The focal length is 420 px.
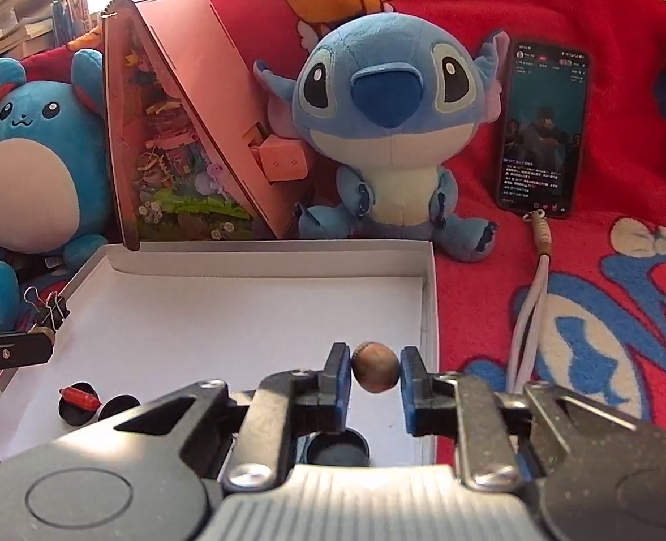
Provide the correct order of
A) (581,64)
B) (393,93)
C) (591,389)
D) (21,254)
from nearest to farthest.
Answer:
(591,389)
(393,93)
(581,64)
(21,254)

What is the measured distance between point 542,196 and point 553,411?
13.61 inches

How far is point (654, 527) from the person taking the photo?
0.115 ft

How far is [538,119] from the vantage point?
1.112 ft

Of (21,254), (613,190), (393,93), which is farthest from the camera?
(21,254)

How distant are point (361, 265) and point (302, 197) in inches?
3.55

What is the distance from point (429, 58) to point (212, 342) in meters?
0.251

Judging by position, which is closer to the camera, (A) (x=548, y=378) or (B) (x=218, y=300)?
(A) (x=548, y=378)

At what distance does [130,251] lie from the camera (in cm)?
36.3

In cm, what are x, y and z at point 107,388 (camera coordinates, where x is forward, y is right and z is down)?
(26.8, -16.5, 8.6)

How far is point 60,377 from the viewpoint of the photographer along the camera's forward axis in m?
0.278

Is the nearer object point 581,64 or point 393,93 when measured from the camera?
point 393,93

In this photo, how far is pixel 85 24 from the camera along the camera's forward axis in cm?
37.4

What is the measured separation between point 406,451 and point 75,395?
22.0 cm

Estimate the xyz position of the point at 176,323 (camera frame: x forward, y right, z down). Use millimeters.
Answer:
(313, -122, 42)

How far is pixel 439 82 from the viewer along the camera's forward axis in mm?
261

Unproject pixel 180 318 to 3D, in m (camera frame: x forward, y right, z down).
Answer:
(0.317, -0.121, 0.038)

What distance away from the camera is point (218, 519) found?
48mm

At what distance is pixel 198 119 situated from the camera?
299 millimetres

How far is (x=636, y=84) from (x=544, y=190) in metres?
0.155

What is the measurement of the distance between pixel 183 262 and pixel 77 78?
21.7 cm

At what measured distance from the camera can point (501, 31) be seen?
31.7 cm

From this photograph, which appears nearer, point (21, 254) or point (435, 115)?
point (435, 115)
